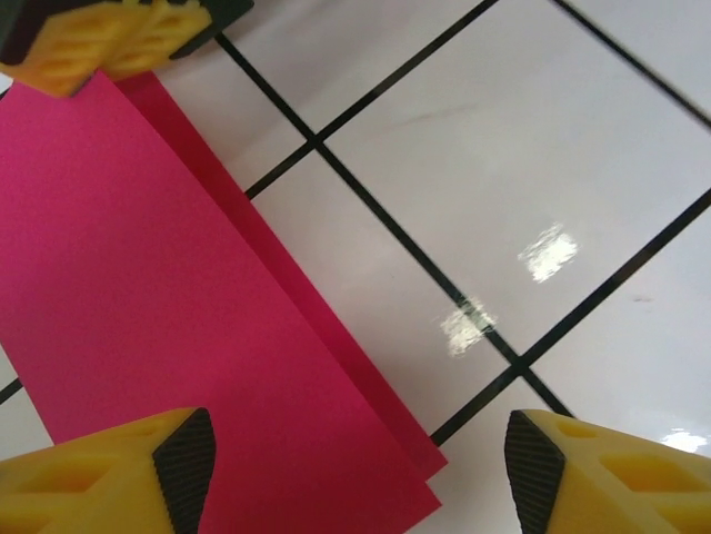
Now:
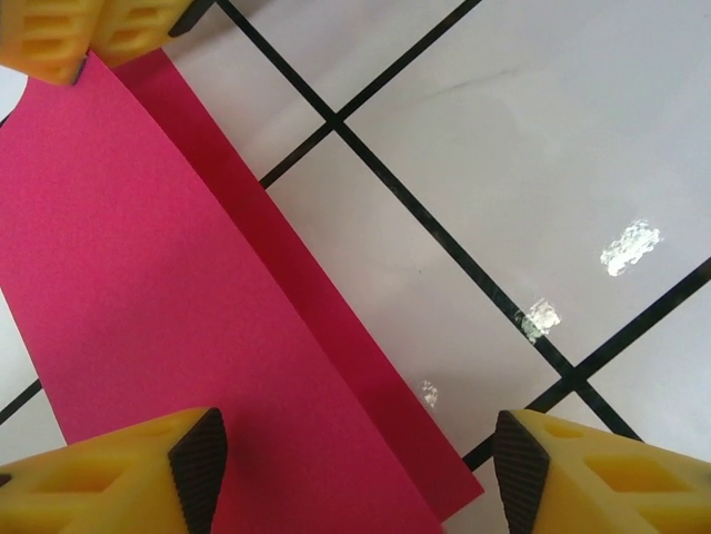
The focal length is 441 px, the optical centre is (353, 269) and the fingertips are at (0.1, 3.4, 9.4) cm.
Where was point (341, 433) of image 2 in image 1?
[332, 415]
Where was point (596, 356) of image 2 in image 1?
[537, 347]
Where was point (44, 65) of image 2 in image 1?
[51, 80]
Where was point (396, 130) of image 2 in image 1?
[369, 151]
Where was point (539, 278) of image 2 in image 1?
[485, 280]
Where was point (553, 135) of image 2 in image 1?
[499, 161]
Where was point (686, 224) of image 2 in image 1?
[597, 239]
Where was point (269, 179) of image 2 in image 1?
[253, 191]
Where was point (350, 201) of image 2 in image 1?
[328, 212]
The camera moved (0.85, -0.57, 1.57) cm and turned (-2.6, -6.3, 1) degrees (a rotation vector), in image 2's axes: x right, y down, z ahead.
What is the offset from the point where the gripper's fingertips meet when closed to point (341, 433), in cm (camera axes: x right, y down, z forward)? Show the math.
In image 1: (332, 415)
Lens distortion: small
With the camera's turn undone = (332, 415) rotated by (2.6, 6.3, -1) degrees = (383, 393)
Parallax in x = 383 - 341 = 42 px
Pixels from centre = 383 - 353 = 30 px
Depth = (focal length · move right - pixels from centre · move ahead) / parallax = (441 · 0.85 - 30 · 1.57) / 42 = (374.85 - 47.1) / 42 = 327.75 / 42 = 7.8 cm
Right of the camera = (x - centre x) · depth / focal length = (341 - 353) · 7.8 / 441 = -0.2 cm
Down from the camera = (y - centre y) · depth / focal length = (433 - 269) · 7.8 / 441 = 2.9 cm
Offset = (right, down, depth) - fingertips = (-0.2, 2.9, 7.8) - (0.1, 3.4, 9.4) = (-0.3, -0.5, -1.6) cm
Between the fingers? maybe
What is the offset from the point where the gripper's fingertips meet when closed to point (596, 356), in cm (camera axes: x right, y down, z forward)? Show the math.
In image 1: (537, 347)
Lens distortion: small
With the camera's turn undone = (537, 347) rotated by (2.6, 6.3, -1) degrees = (597, 326)
Parallax in y = 326 - 356 = -30 px
Pixels from centre = 326 - 269 = 57 px
Depth = (focal length · move down - pixels from centre · move ahead) / parallax = (441 · (-0.57) - 57 · 1.57) / (-30) = (-251.37 - 89.49) / (-30) = -340.86 / (-30) = 11.4 cm
Right of the camera = (x - centre x) · depth / focal length = (596 - 353) · 11.4 / 441 = 6.3 cm
Down from the camera = (y - centre y) · depth / focal length = (356 - 269) · 11.4 / 441 = 2.2 cm
Offset = (right, down, depth) - fingertips = (6.3, 2.2, 11.4) - (0.1, 3.4, 9.4) = (6.2, -1.2, 2.0) cm
Between the fingers? no
